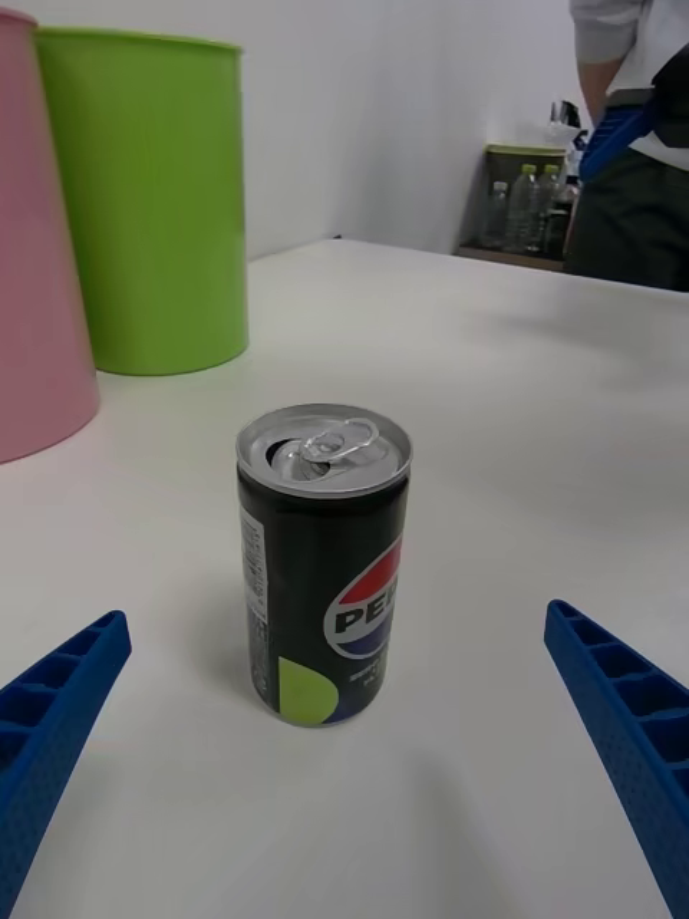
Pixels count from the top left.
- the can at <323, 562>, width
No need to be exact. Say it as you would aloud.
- five centimetres
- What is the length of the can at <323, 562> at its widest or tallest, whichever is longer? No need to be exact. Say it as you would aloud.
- eleven centimetres
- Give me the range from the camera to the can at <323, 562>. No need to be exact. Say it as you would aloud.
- sixteen centimetres
